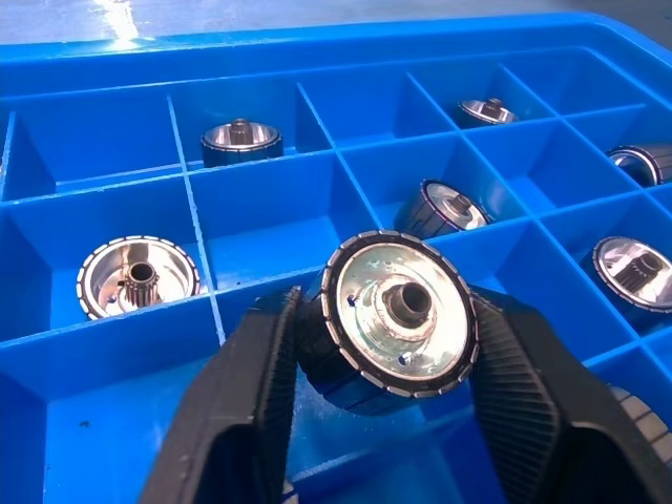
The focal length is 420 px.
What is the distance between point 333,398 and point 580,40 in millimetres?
221

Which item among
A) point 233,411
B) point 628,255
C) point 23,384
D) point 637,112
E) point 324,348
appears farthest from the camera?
point 637,112

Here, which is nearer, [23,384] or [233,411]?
[233,411]

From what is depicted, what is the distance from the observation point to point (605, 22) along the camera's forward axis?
0.202 metres

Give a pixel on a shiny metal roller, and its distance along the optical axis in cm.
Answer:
(397, 312), 8.2 cm

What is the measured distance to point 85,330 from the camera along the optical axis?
105mm

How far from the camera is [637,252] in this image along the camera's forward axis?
148 mm

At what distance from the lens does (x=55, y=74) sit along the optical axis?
0.138 meters

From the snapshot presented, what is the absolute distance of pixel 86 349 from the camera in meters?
0.111

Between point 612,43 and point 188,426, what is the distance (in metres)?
0.247

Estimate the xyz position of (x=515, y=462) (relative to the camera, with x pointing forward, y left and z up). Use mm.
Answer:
(70, -31, -36)

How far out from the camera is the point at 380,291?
0.086 meters

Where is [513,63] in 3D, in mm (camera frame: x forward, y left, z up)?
(203, -91, 94)

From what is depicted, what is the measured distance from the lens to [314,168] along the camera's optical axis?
15.7 centimetres

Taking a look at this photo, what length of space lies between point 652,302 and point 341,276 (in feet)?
0.381

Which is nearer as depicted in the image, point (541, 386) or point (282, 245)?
point (541, 386)

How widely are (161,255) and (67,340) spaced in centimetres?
4.2

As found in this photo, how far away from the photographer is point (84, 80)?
0.142 m
